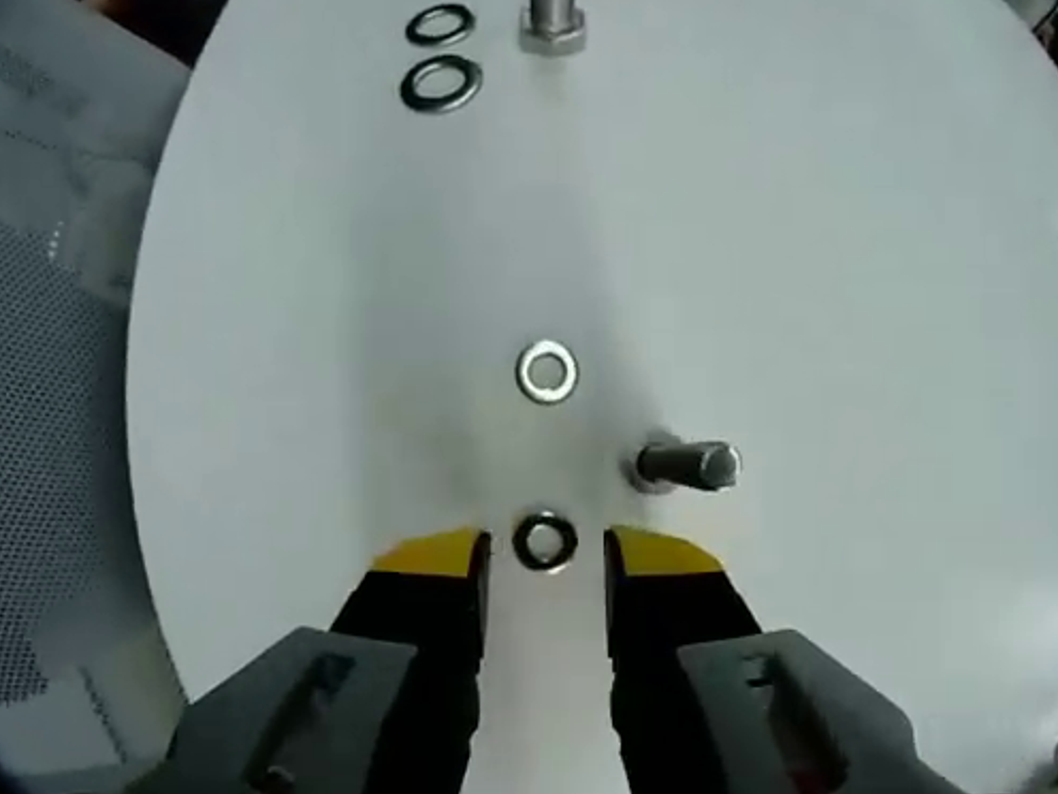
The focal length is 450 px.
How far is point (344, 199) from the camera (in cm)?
15.9
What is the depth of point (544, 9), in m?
0.156
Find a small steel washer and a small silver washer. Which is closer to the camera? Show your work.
Small steel washer: at (423, 103), depth ≈ 16.9 cm
Small silver washer: at (547, 348), depth ≈ 14.1 cm
Depths: 14.1 < 16.9
Closer to the camera: small silver washer
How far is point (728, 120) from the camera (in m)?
0.164
